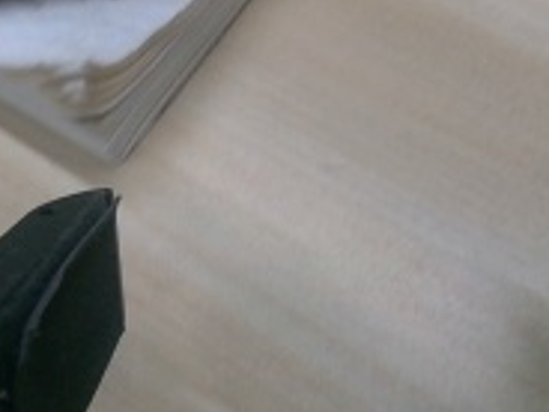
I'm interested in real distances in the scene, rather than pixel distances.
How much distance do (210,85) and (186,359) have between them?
0.059 meters

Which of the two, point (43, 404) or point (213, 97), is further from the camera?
point (213, 97)

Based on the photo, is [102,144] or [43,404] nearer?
[43,404]

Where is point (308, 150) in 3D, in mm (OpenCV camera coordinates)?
(7, -12, 134)

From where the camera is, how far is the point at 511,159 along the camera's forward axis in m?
0.130

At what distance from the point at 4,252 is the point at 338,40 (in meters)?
0.093

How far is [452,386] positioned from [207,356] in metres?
0.044

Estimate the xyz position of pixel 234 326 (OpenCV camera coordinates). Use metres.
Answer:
(-0.007, 0.022, 0.122)

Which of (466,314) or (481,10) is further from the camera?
(481,10)

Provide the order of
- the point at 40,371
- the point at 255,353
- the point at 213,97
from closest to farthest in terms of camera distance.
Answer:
the point at 40,371 < the point at 255,353 < the point at 213,97

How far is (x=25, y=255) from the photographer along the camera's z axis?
7.4 cm

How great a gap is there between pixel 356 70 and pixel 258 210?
39 mm

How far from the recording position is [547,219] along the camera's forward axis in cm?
12.5

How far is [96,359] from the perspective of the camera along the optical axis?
8.6 cm

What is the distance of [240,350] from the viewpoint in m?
0.120

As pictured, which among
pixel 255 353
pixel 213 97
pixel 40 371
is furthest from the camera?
pixel 213 97

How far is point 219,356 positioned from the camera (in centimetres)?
12.0

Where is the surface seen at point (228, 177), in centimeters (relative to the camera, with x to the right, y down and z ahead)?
(-0.9, -0.6, 13.4)

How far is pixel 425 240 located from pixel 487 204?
1.5 centimetres

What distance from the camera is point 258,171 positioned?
0.134m

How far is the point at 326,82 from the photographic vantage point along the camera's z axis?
5.53 inches

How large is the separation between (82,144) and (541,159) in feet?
0.306

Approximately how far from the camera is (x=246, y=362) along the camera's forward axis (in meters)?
0.118
